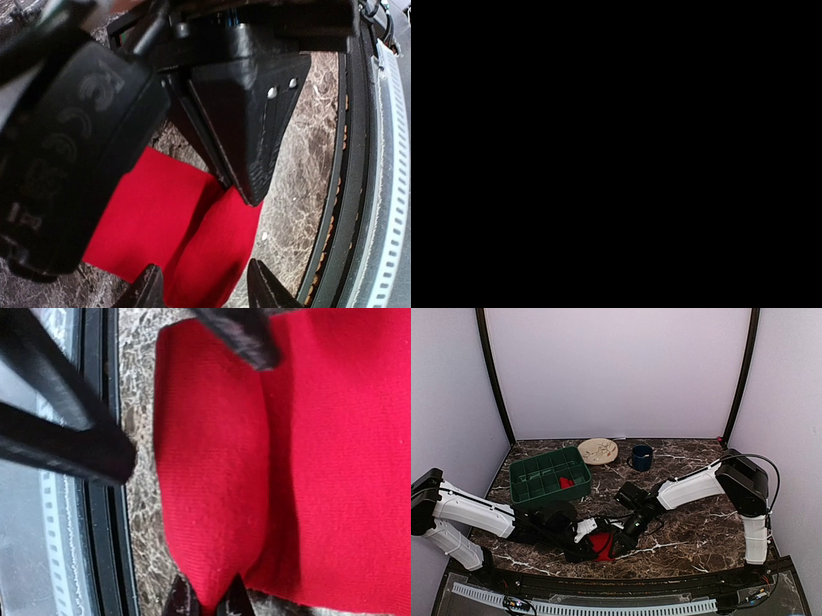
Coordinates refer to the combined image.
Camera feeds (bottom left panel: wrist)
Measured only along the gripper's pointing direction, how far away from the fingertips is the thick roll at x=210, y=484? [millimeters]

11

